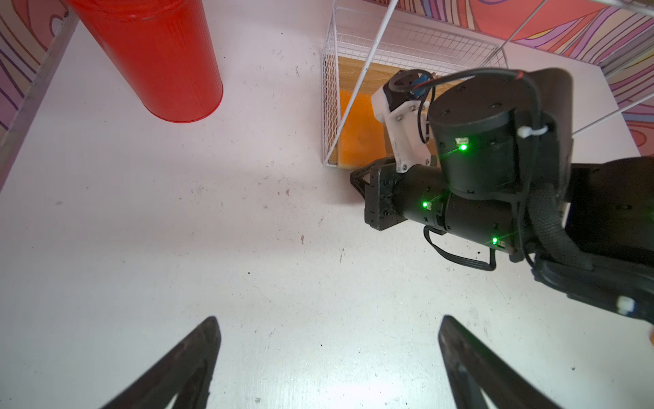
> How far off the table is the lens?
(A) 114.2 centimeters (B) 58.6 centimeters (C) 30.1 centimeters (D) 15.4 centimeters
(C)
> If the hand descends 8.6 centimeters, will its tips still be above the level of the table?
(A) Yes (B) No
(A)
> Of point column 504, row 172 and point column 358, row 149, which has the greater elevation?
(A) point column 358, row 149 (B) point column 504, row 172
(B)
